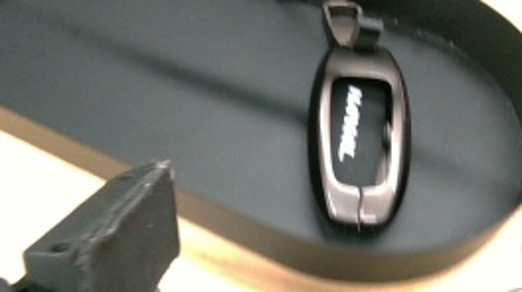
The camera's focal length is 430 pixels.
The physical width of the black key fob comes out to 40 mm.
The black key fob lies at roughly 171 mm from the camera.
